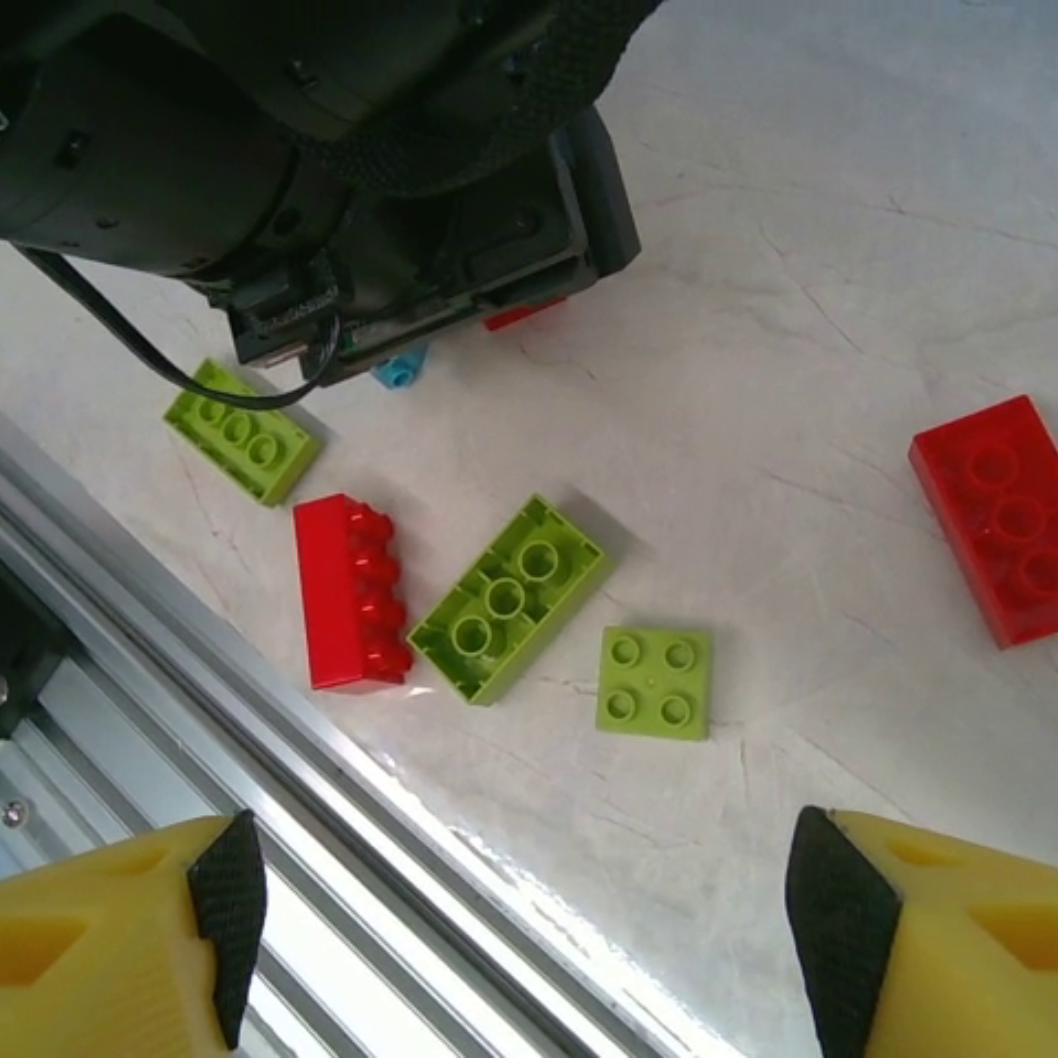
required jaw opening for the green square - 3.2 centimeters
nearest pick (the rail, the flat red brick at (1023, 521)) - the flat red brick
lens-to-long green brick at (510, 596) distance - 28.3 centimeters
